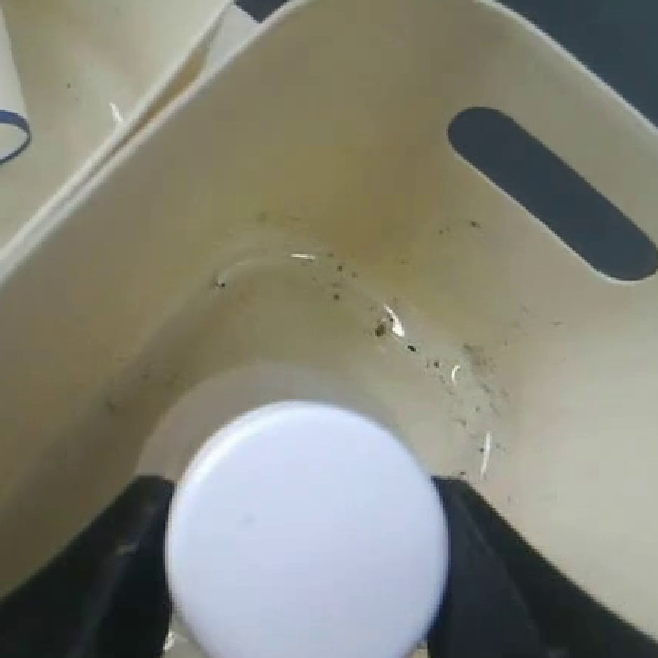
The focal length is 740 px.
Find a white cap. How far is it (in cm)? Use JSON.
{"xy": [306, 552], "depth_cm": 9.0}
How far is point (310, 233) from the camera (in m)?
0.287
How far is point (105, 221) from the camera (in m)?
0.151
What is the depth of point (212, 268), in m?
0.278
